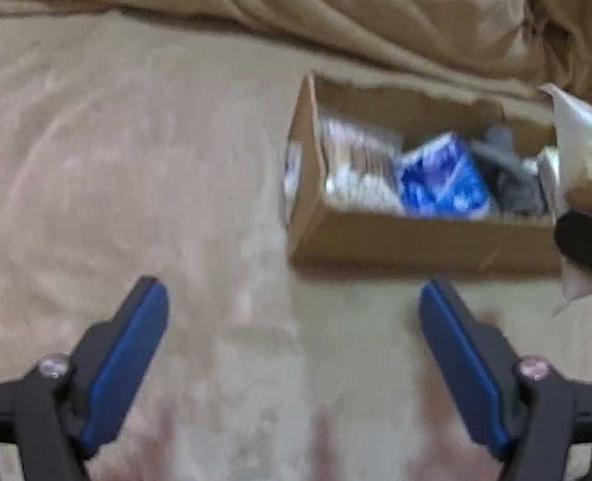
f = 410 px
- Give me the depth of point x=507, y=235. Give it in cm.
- Close to 24.6 centimetres.
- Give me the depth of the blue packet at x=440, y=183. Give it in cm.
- Close to 27.4 centimetres.
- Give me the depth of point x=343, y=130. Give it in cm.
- Close to 28.8 centimetres.
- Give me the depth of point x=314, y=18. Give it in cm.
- Close to 39.9 centimetres.
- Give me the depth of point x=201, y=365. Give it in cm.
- Close to 22.3 centimetres.
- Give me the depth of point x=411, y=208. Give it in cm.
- Close to 27.7 centimetres.
